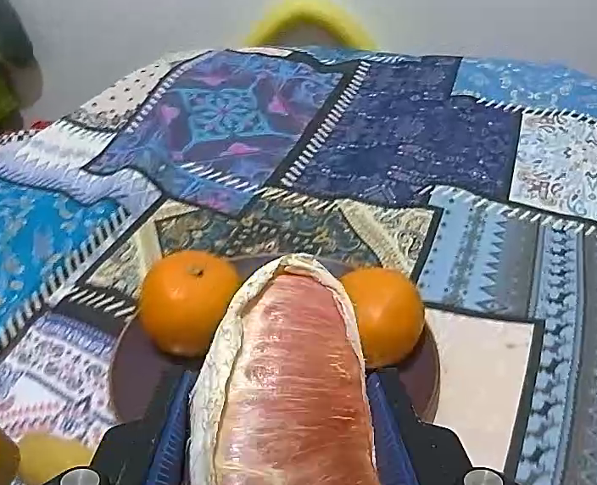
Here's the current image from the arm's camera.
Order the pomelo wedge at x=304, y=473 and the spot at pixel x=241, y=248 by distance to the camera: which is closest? pomelo wedge at x=304, y=473
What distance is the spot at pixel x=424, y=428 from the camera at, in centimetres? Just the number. 9.4
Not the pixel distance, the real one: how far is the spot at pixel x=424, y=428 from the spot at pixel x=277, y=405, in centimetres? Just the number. 3.0
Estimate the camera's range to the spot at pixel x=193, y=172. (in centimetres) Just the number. 49.9
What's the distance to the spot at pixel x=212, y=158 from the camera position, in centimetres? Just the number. 51.5
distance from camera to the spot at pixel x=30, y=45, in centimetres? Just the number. 140.6
